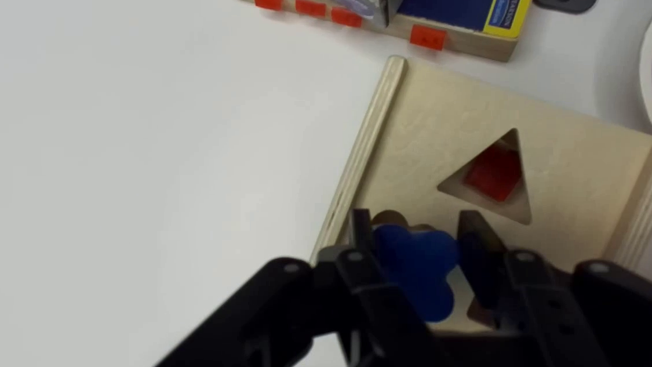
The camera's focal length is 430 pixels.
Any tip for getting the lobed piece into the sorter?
Line its lobes up with the matching hole before pushing down.

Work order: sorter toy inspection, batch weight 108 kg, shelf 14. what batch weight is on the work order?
108 kg

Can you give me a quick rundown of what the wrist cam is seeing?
A light wooden shape-sorter box sits on a white surface, with a red piece visible through its triangular hole. Black gripper fingers are at the bottom, around a blue lobed piece. Part of another item with red tabs and a blue and yellow label shows at the top edge.

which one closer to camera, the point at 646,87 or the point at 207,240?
the point at 646,87

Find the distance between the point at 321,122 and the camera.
370 mm

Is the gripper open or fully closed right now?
It's not fully closed; the fingers are apart with a blue piece between them.

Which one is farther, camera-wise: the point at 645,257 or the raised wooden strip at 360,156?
the point at 645,257

